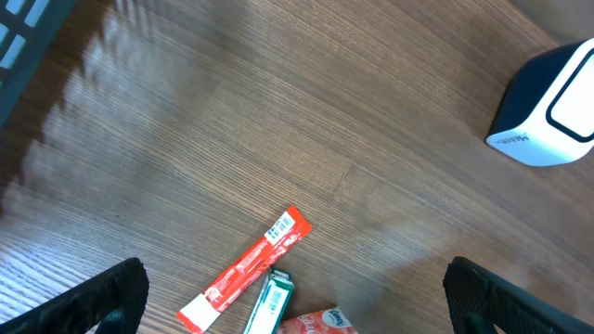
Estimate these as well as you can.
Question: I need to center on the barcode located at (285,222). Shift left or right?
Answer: left

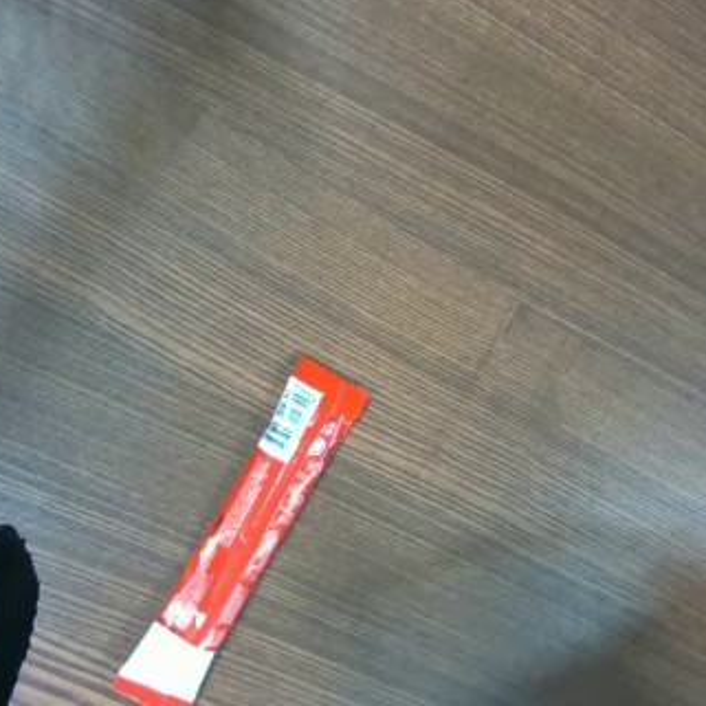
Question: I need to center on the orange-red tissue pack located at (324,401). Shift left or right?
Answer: left

